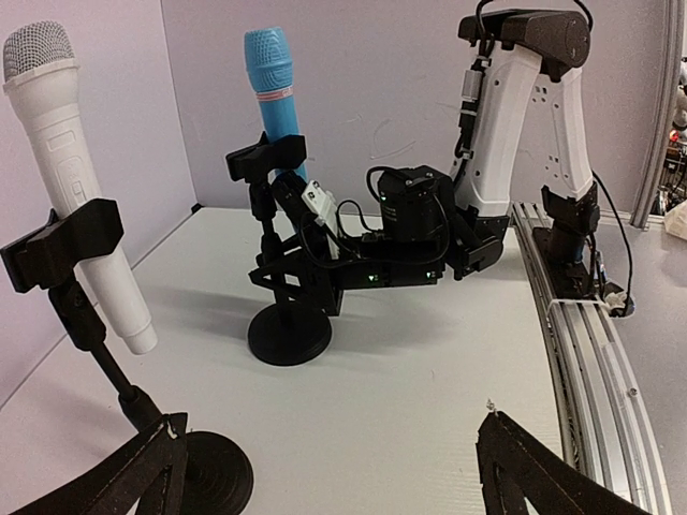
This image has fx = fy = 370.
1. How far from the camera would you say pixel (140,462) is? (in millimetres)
66 millimetres
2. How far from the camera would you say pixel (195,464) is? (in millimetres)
294 millimetres
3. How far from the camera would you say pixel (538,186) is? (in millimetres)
661 millimetres
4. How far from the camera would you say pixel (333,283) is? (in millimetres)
370 millimetres
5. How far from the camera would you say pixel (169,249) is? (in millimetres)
690 millimetres
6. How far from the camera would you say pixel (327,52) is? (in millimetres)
630 millimetres
